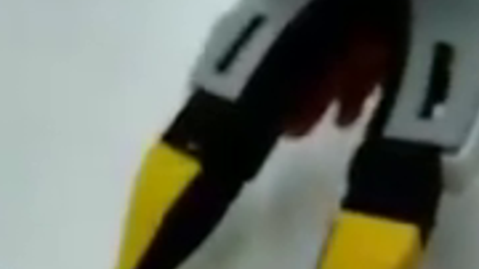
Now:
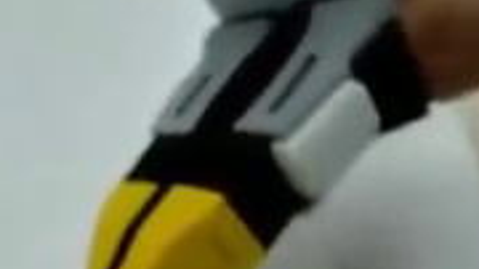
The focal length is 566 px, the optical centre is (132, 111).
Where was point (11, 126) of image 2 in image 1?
[28, 56]
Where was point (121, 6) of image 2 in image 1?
out of view
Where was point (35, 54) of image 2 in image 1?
out of view
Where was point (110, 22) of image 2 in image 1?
out of view
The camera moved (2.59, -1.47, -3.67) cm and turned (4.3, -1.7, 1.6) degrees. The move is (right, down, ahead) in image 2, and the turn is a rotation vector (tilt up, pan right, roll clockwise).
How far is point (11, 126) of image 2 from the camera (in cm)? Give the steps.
Same point in image 1: (28, 56)
Lens distortion: small
With the camera's turn undone = (28, 56) rotated by (-4.3, 1.7, -1.6) degrees = (45, 101)
Parallax in x = 45 - 11 = 34 px
Pixels from centre = 45 - 132 = -87 px
Depth = (focal length × move right - pixels from centre × move ahead) / parallax = (566 × 2.59 - (-87) × (-3.67)) / 34 = (1465.94 - 319.29) / 34 = 1146.65 / 34 = 33.7 cm
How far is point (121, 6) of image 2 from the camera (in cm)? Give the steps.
Same point in image 1: out of view, so can't triangulate
Estimated depth ≈ 55.2 cm
